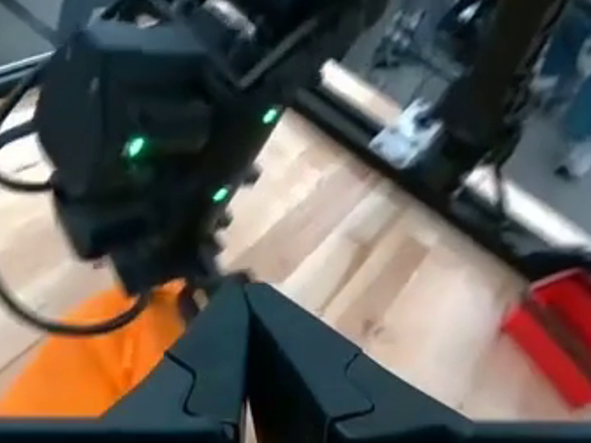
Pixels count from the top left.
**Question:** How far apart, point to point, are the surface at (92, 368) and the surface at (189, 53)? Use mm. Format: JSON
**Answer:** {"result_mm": 237}

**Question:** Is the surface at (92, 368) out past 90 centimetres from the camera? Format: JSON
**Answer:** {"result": false}

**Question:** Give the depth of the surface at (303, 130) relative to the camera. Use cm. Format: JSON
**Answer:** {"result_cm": 72.3}

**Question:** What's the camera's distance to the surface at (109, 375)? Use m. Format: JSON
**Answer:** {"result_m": 0.375}

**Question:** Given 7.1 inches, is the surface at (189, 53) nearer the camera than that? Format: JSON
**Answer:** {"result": false}

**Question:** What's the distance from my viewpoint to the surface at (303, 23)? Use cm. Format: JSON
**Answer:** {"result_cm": 24.9}

